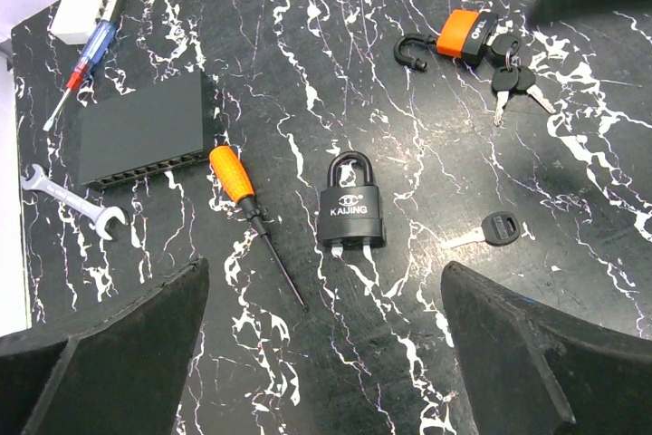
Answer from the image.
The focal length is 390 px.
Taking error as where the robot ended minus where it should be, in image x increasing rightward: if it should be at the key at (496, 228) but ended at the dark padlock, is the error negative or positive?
negative
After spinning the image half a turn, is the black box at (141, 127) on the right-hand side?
yes
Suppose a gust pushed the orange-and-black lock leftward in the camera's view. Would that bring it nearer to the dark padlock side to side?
yes
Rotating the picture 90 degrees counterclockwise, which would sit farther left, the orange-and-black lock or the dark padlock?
the orange-and-black lock
